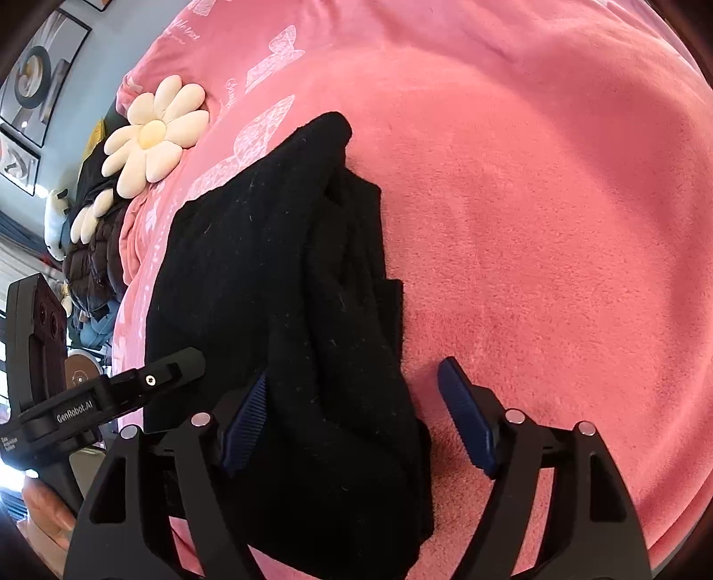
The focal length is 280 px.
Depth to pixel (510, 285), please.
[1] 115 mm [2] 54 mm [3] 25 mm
1
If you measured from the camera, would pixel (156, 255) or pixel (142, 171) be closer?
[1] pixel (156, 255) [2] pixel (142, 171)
1
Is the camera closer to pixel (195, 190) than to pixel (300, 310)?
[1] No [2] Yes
1
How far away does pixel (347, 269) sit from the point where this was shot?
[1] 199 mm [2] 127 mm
2
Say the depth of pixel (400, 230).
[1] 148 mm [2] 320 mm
1
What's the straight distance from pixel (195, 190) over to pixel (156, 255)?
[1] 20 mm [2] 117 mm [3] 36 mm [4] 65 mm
2
